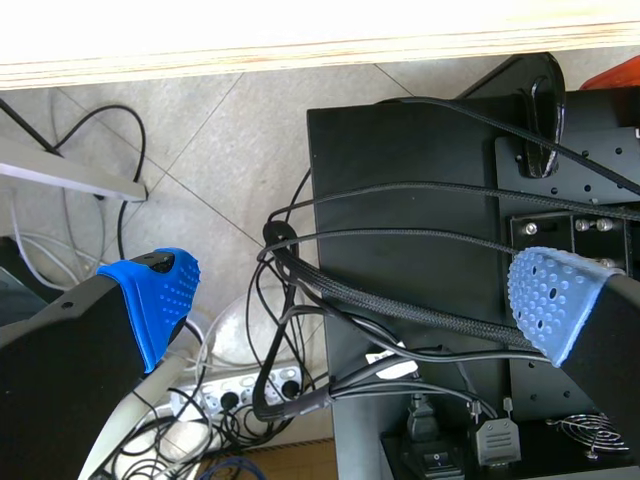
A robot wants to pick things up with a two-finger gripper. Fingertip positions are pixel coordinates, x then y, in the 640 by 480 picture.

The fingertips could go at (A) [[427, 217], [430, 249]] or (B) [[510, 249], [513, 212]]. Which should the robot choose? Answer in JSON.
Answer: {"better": "A", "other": "finger_hits_object"}

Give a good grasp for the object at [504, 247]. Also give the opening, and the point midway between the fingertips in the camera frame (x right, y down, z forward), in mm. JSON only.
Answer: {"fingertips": [[403, 202], [418, 261]], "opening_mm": 44, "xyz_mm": [64, -12, 286]}

